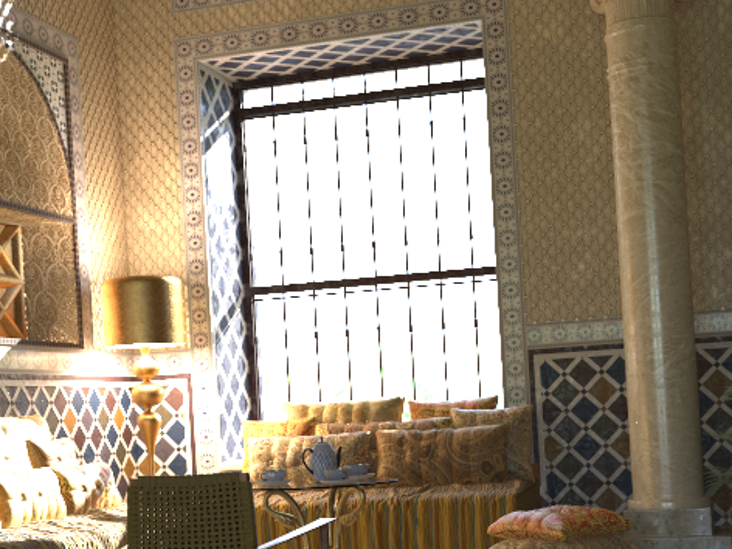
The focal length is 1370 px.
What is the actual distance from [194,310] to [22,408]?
246 cm

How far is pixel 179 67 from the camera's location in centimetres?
1361

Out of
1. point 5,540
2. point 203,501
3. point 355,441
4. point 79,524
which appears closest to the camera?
point 203,501

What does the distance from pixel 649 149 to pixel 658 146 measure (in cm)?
8

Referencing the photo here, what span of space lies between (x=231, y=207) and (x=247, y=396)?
194 cm

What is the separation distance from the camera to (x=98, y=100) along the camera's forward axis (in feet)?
43.8

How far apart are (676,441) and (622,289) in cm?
134

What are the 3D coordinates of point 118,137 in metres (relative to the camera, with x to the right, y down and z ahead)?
(-2.45, -1.35, 13.69)

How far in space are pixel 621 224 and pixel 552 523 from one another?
286cm

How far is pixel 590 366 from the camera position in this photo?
12289mm

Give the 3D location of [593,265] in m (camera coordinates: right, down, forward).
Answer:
(2.02, -0.07, 12.36)

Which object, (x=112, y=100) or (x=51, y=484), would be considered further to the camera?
(x=112, y=100)

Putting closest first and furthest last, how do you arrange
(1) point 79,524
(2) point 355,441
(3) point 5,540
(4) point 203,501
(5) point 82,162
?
(4) point 203,501 → (3) point 5,540 → (1) point 79,524 → (2) point 355,441 → (5) point 82,162

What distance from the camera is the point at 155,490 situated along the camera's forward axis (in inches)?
252

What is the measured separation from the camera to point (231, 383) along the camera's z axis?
44.9ft

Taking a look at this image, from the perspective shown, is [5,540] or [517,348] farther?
[517,348]

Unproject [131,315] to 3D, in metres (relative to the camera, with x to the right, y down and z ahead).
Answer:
(-2.11, 0.37, 12.30)

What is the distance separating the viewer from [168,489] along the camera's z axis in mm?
6396

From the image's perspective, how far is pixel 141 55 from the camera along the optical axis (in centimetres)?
1374

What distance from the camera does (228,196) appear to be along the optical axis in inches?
554

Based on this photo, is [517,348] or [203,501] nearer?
[203,501]

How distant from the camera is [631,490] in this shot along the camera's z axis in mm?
12095

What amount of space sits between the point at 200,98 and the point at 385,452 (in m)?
4.06
